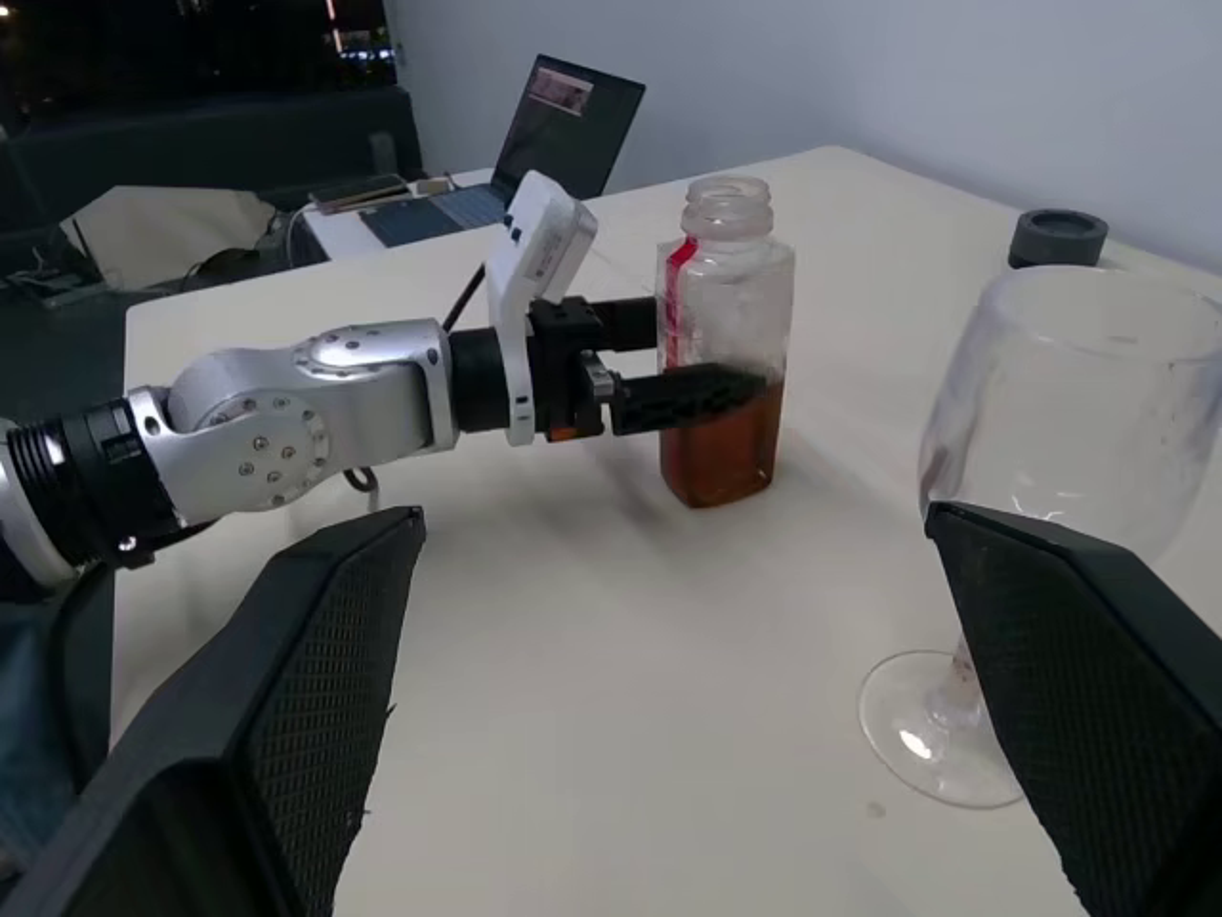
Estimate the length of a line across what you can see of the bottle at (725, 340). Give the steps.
True size ~ 15.6 cm
Edge pixels: (725, 176), (725, 503)
Size in the image = 503 - 176 = 327 px
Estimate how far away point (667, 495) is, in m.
0.393
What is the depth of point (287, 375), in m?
0.292
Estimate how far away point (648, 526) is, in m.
0.375
